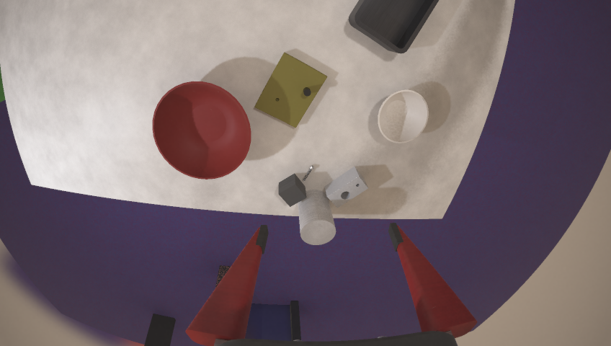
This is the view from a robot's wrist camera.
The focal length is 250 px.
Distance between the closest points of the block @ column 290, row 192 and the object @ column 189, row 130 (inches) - 3 in
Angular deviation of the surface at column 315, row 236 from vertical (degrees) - 90°
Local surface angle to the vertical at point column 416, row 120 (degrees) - 39°
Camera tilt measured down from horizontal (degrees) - 58°
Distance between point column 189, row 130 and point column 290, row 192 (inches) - 8 in
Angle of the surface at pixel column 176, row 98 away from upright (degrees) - 37°
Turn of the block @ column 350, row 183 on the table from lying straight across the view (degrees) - 38°
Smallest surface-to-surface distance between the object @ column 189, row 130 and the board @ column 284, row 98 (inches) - 1 in
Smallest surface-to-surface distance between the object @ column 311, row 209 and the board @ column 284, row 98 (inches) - 5 in
